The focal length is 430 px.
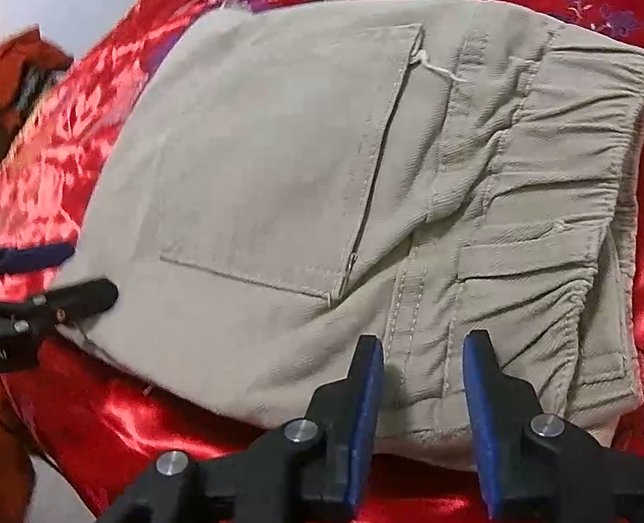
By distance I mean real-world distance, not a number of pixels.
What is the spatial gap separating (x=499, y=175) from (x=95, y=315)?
19.7 cm

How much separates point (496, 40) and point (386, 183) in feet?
0.232

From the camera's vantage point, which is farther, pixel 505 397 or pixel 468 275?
pixel 468 275

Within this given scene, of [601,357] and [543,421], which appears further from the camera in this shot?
[601,357]

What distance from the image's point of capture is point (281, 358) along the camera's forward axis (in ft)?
0.458

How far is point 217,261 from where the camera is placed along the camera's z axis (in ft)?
0.567

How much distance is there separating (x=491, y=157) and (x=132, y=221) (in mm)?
182

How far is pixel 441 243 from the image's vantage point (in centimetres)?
13.0

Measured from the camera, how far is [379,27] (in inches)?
6.61

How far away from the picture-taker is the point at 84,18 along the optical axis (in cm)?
165.2

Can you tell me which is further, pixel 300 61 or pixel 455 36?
pixel 300 61

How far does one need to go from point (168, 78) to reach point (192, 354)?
185mm

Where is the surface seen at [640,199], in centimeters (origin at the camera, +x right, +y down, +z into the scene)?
(11.5, -2.2, 12.4)

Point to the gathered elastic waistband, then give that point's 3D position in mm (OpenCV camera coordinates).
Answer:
(575, 176), at (75, -25, 110)

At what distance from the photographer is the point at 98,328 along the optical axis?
0.633 feet

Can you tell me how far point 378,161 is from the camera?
146 mm

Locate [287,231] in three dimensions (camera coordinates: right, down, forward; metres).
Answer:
(-0.013, -0.011, 0.159)

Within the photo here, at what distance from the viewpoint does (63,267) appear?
247mm

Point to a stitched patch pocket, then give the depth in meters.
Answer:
(289, 148), 0.170 meters
